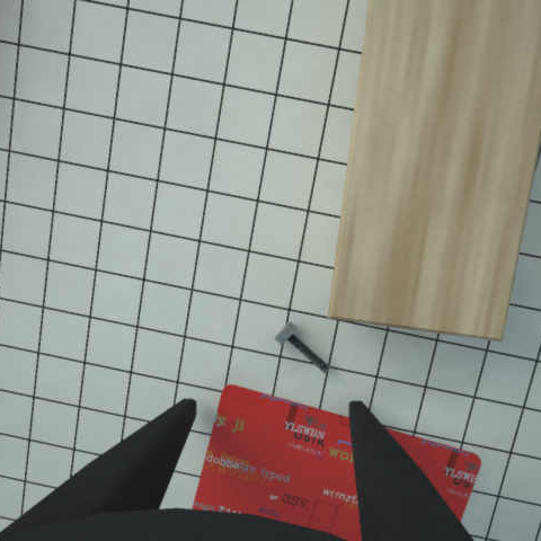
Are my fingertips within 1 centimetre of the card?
no

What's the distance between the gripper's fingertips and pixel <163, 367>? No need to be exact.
4 centimetres

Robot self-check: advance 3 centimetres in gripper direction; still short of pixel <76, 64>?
no

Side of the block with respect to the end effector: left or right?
right

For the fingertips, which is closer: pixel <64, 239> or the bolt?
the bolt

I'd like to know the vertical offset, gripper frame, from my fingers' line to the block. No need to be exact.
up: 7 centimetres

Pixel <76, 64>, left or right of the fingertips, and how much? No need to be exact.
left: 6 centimetres

